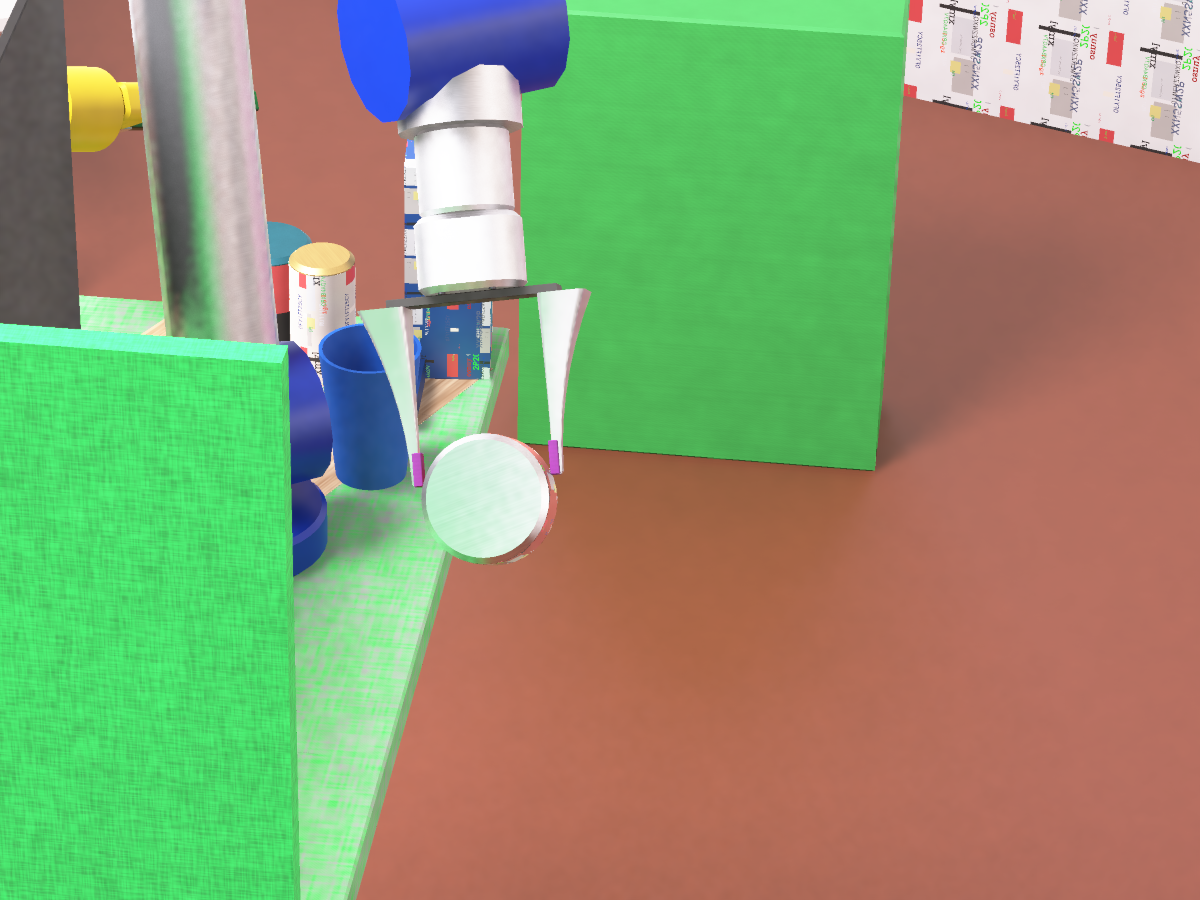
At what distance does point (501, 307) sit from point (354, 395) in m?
2.25

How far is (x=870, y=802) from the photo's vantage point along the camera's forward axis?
425.9 cm

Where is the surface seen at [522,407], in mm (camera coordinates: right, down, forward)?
(-98, -54, 4878)

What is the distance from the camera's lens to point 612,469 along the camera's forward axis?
4860 millimetres

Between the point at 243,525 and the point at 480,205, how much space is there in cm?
40.5

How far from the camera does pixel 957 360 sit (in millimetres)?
5121

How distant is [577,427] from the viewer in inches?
192.27

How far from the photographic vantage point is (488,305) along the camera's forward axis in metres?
3.15

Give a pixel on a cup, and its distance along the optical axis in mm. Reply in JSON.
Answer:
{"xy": [363, 410], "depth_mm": 2981}

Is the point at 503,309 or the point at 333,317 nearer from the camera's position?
the point at 333,317

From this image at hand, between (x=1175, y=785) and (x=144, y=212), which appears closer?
(x=1175, y=785)

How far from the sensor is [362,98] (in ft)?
8.34

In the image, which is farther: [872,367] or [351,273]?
[872,367]

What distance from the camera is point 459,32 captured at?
2474 mm

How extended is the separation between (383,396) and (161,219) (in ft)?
0.84

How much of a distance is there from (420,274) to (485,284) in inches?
1.82

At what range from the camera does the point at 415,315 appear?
3.15 m

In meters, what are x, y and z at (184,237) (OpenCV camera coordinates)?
(-0.303, -0.155, 2.807)
